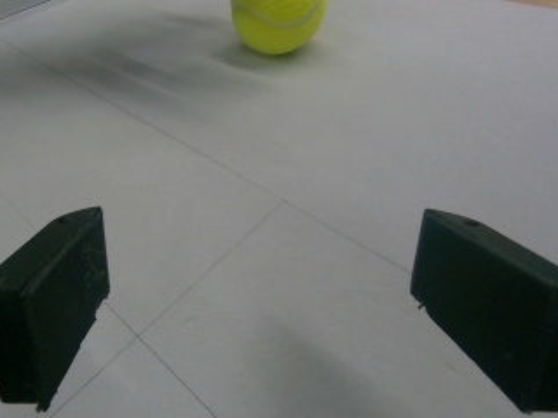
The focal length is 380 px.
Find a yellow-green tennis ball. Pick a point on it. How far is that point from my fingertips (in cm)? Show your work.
Where the fingertips would meet: at (254, 230), depth: about 11.2 cm
Yellow-green tennis ball: at (278, 23), depth: about 25.1 cm
Forward = object depth - fingertip depth = 25.1 - 11.2 = 13.9 cm
Right of the fingertips: about 2.7 cm
Down from the fingertips: about -13.0 cm
Total distance = sqrt(forward^2 + right^2 + down^2) = sqrt(13.9^2 + 2.7^2 + (-13.0)^2) = 19.2 cm
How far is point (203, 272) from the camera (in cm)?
16.7
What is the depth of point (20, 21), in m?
0.37
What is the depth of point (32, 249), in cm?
7.4
